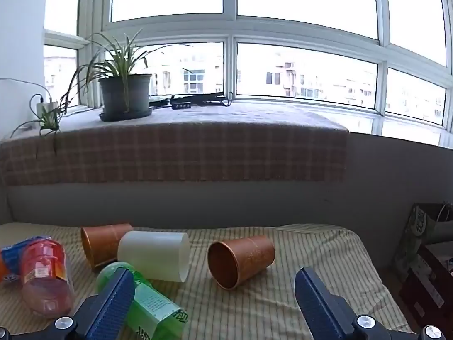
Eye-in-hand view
If the wrist camera rolled 180 degrees about its lens axis, on which side of the copper-brown cup at (x=257, y=251) would the white plastic cup at (x=161, y=255) appear, left or right?
=> right
If the photo were rotated 90 degrees clockwise, would the copper-brown cup at (x=257, y=251) appear below or above the white plastic cup at (x=161, y=255)?
=> below
